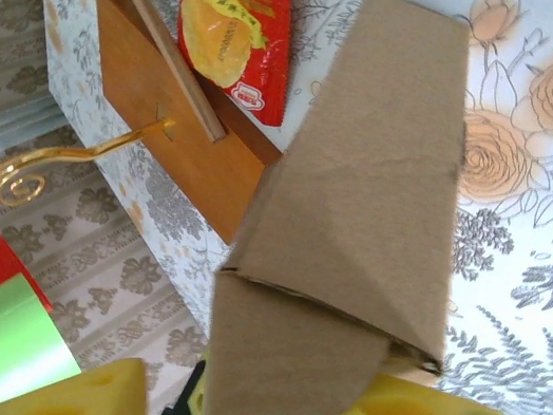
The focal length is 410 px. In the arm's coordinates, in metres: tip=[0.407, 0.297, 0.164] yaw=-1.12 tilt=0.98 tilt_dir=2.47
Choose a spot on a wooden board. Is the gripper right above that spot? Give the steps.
Wooden board: pixel (217, 173)
Going straight down, the gripper lands at: (534, 139)
Gap right in the picture ≈ -0.169 m
Gap up in the picture ≈ -0.113 m
Picture right, in the arm's axes = (cos(yaw), sin(yaw)) = (cos(-1.12), sin(-1.12)) = (0.436, -0.900)
Picture up, in the arm's axes = (-sin(yaw), cos(yaw)) = (0.900, 0.436)
Move = gap right × picture right + gap up × picture up = -0.169 × (0.436, -0.900) + (-0.113) × (0.900, 0.436) = (-0.175, 0.103) m
New position = tip + move = (0.407, 0.297) + (-0.175, 0.103) = (0.232, 0.400) m
Distance to move = √((-0.175)² + 0.103²) = 0.203 m
Lined up (within 0.02 m)? 0.203 ≥ 0.02, so no
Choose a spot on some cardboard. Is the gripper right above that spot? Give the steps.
Cardboard: pixel (332, 283)
Going straight down, the gripper lands at: (534, 139)
Gap right in the picture ≈ 0.007 m (as if seen from straight overhead; perspective puts the point's pixel left of the landing spot)
Gap up in the picture ≈ 0.026 m (as if seen from straight overhead; perspective puts the point's pixel below the landing spot)
Picture right, in the arm's axes = (cos(yaw), sin(yaw)) = (cos(-1.12), sin(-1.12)) = (0.436, -0.900)
Picture up, in the arm's axes = (-sin(yaw), cos(yaw)) = (0.900, 0.436)
Move = gap right × picture right + gap up × picture up = 0.007 × (0.436, -0.900) + 0.026 × (0.900, 0.436) = (0.026, 0.005) m
New position = tip + move = (0.407, 0.297) + (0.026, 0.005) = (0.433, 0.302) m
Distance to move = √(0.026² + 0.005²) = 0.026 m
Lined up (within 0.02 m)? 0.026 ≥ 0.02, so no
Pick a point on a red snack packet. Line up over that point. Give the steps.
Red snack packet: pixel (235, 14)
Going straight down, the gripper lands at: (534, 139)
Gap right in the picture ≈ -0.161 m
Gap up in the picture ≈ 0.006 m
Picture right, in the arm's axes = (cos(yaw), sin(yaw)) = (cos(-1.12), sin(-1.12)) = (0.436, -0.900)
Picture up, in the arm's axes = (-sin(yaw), cos(yaw)) = (0.900, 0.436)
Move = gap right × picture right + gap up × picture up = -0.161 × (0.436, -0.900) + 0.006 × (0.900, 0.436) = (-0.065, 0.148) m
New position = tip + move = (0.407, 0.297) + (-0.065, 0.148) = (0.342, 0.445) m
Distance to move = √((-0.065)² + 0.148²) = 0.162 m
Lined up before moving (within 0.02 m)? 0.162 ≥ 0.02, so no
